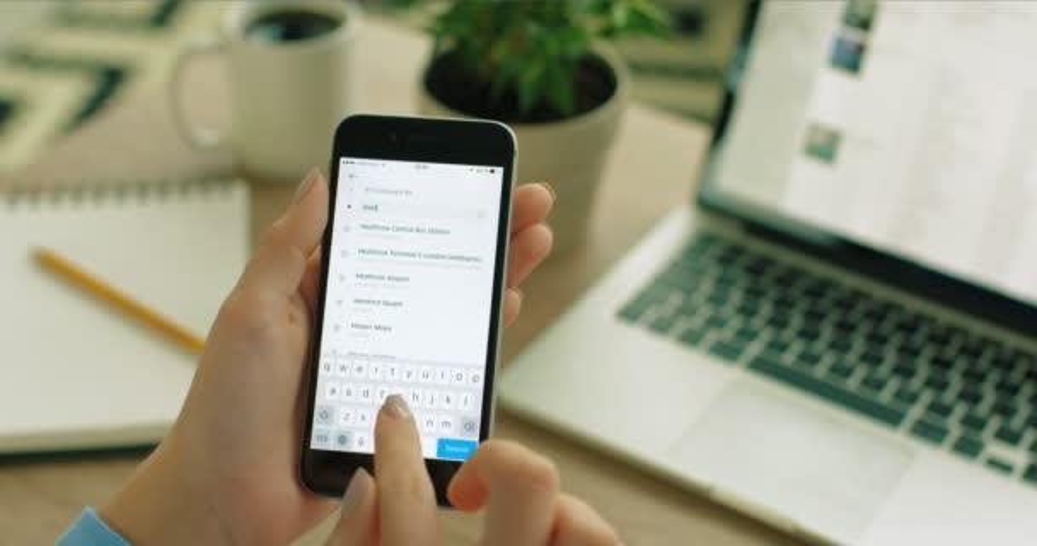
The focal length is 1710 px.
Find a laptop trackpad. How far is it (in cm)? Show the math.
Position in the image: (792, 458)
Endpoints: (691, 427), (891, 490)
Span in the image = √((891 - 691)² + (490 - 427)²) = 210 px
Real span ≈ 9.5 cm
Distance from the camera = focal length · real span / span in the image = 1710 · 9.5 / 210 = 77.4 cm
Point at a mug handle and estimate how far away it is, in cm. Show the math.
Position in the image: (178, 103)
Endpoints: (193, 41), (195, 147)
Span in the image = √((195 - 193)² + (147 - 41)²) = 106 px
Real span ≈ 5.8 cm
Distance from the camera = focal length · real span / span in the image = 1710 · 5.8 / 106 = 93.6 cm
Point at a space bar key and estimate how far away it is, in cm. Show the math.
Position in the image: (828, 391)
Endpoints: (749, 362), (903, 420)
Span in the image = √((903 - 749)² + (420 - 362)²) = 165 px
Real span ≈ 7.7 cm
Distance from the camera = focal length · real span / span in the image = 1710 · 7.7 / 165 = 79.8 cm
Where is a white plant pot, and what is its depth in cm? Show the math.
Position in the image: (563, 154)
Endpoints: (423, 77), (597, 185)
Span in the image = √((597 - 423)² + (185 - 77)²) = 205 px
Real span ≈ 10.1 cm
Distance from the camera = focal length · real span / span in the image = 1710 · 10.1 / 205 = 84.2 cm
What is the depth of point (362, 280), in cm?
73.3
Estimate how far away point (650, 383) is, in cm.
81.4
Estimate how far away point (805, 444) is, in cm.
78.6
